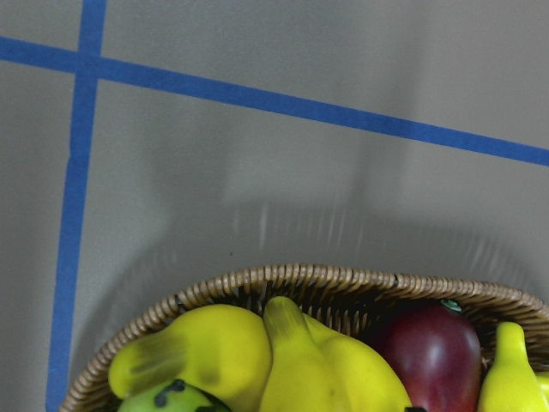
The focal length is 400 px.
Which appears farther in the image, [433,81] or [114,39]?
[433,81]

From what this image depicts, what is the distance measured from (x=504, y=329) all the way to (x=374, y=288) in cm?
8.1

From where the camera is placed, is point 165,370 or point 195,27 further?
point 195,27

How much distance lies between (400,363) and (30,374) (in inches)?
7.52

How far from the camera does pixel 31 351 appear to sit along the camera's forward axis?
206mm

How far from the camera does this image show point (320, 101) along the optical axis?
8.28 inches

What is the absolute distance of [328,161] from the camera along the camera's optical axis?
218mm

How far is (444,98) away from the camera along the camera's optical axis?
0.224 metres

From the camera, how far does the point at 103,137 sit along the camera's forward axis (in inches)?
7.56

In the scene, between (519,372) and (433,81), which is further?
(433,81)

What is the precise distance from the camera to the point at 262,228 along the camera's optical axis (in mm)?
218

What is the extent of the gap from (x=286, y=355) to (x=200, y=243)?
0.078 meters

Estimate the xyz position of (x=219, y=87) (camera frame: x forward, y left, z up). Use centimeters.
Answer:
(19.8, 2.8, 5.8)

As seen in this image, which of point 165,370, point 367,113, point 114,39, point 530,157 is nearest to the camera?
point 165,370

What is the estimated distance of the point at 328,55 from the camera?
8.13 inches

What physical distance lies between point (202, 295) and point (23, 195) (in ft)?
0.329

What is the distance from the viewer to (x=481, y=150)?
23.5 cm

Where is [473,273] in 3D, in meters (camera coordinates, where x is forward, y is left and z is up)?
(0.252, -0.127, -0.044)

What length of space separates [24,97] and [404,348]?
21.6 cm

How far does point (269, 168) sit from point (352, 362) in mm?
103

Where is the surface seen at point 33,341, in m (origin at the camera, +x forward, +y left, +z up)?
(0.205, 0.126, -0.071)

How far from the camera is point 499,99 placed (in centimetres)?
23.2

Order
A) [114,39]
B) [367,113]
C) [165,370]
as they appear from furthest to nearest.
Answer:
1. [367,113]
2. [114,39]
3. [165,370]
